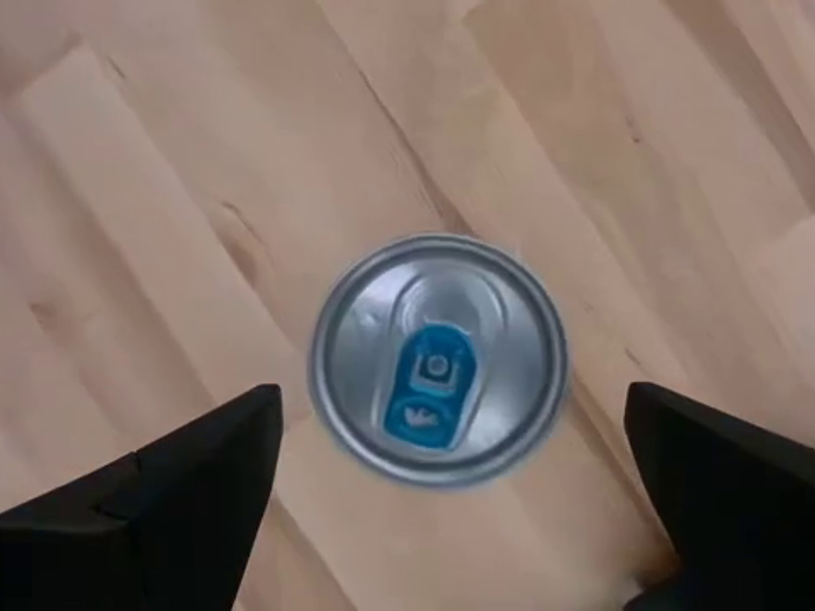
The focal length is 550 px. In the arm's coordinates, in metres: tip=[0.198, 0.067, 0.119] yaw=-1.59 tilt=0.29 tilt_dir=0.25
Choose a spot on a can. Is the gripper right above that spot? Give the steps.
Can: pixel (437, 374)
Spot straight below the gripper: (455, 324)
Offset right in the picture: about -0.009 m
Offset up in the picture: about -0.022 m
Picture right, in the arm's axes = (cos(yaw), sin(yaw)) = (cos(-1.59), sin(-1.59)) = (-0.019, -1.000)
Picture up, in the arm's axes = (-sin(yaw), cos(yaw)) = (1.000, -0.019)
Move = offset right * picture right + offset up * picture up = -0.009 * (-0.019, -1.000) + (-0.022) * (1.000, -0.019) = (-0.022, 0.009) m
Target = tip + move = (0.198, 0.067) + (-0.022, 0.009) = (0.176, 0.076) m
Distance to move = sqrt((-0.022)^2 + 0.009^2) = 0.024 m
Lined up (within 0.02 m)? 0.024 >= 0.02, so no
